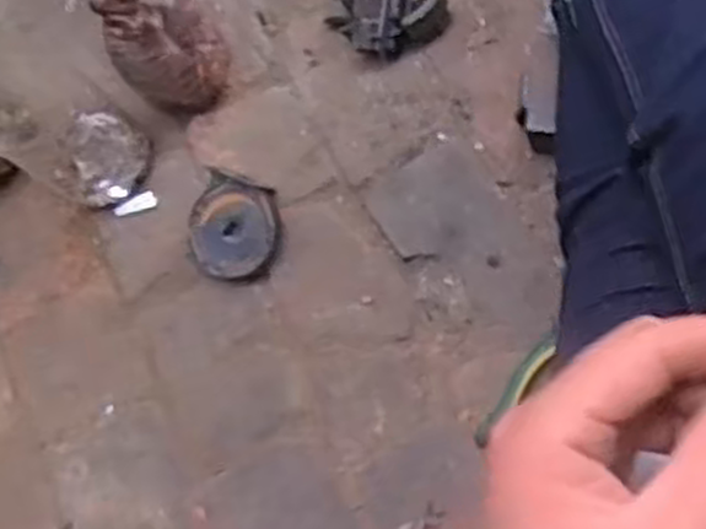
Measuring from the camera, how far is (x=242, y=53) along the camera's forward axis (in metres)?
0.947

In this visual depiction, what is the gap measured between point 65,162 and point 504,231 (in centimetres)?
40.8

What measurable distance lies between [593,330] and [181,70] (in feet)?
1.560

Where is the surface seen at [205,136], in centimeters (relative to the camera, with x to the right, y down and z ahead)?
(-13.7, -12.2, 94.5)

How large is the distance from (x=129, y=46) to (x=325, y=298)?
281 mm

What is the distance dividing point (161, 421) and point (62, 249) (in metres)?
0.189

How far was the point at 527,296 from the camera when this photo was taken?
0.843 m

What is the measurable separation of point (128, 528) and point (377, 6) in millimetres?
496

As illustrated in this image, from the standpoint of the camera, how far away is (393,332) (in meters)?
0.856

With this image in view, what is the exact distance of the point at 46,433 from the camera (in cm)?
92.5

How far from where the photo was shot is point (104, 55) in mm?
917

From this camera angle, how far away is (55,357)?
936 mm

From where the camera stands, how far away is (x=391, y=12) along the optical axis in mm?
866

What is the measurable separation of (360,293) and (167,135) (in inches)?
9.86

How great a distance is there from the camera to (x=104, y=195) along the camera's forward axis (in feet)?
3.081

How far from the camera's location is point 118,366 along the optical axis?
92.3cm

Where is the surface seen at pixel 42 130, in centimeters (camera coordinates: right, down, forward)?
(-28.3, -12.6, 94.1)

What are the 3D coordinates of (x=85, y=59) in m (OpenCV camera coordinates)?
(-0.241, -0.189, 0.918)
